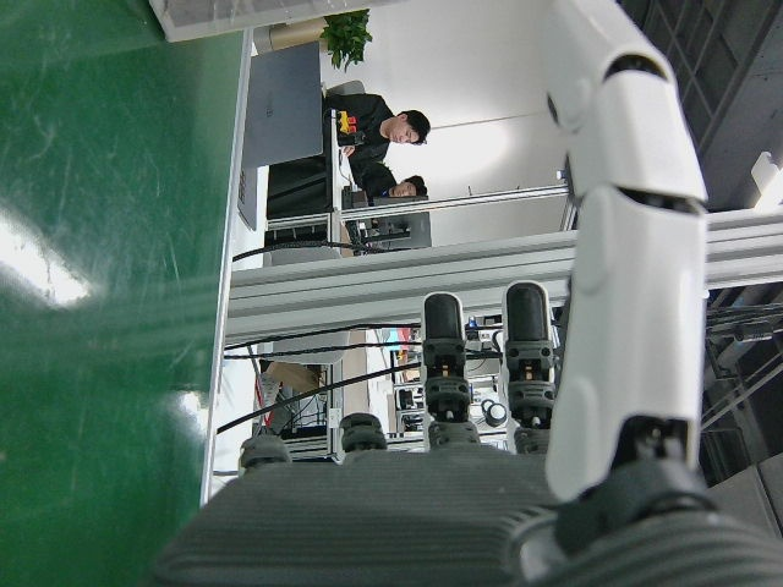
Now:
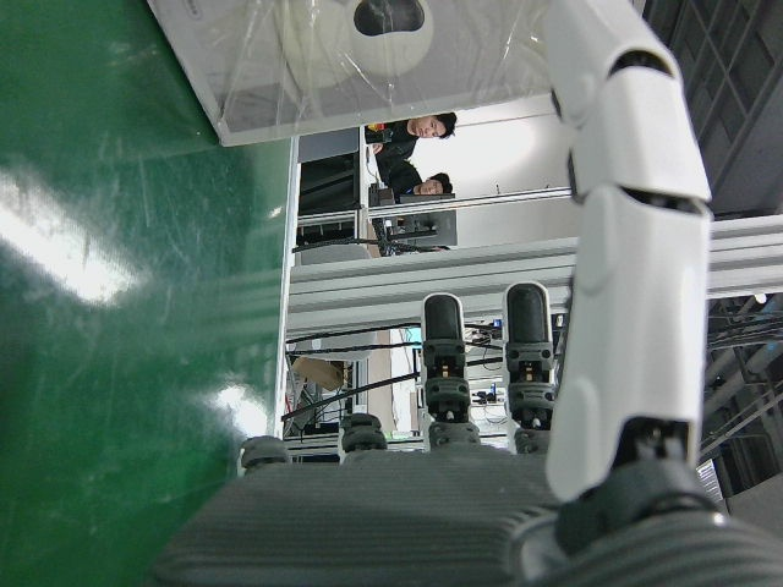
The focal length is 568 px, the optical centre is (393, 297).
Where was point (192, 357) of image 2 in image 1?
[105, 362]
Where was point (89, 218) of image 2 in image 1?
out of view
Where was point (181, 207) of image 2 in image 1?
[92, 209]
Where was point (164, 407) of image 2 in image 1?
[68, 414]
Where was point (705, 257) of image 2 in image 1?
moved
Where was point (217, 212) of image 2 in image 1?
[138, 214]
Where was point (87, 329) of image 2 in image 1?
out of view
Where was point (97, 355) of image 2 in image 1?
out of view
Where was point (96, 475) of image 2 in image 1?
out of view
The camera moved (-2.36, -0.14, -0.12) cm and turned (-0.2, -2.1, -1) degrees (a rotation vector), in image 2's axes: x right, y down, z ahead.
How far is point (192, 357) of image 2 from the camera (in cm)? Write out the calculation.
Same point in image 1: (105, 362)
Lens distortion: small
With the camera's turn undone = (105, 362) rotated by (0.2, 2.1, 1) degrees = (130, 354)
Disparity in x = 130 - 192 = -62 px
Pixels from centre = 130 - 393 = -263 px
Depth = (focal length × move right - pixels from centre × move ahead) / disparity = (568 × (-2.36) - (-263) × (-0.12)) / (-62) = (-1340.48 - 31.56) / (-62) = -1372.04 / (-62) = 22.1 cm
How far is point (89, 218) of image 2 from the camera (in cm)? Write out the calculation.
Same point in image 1: out of view, so can't triangulate
Depth by eye ≈ 16.3 cm
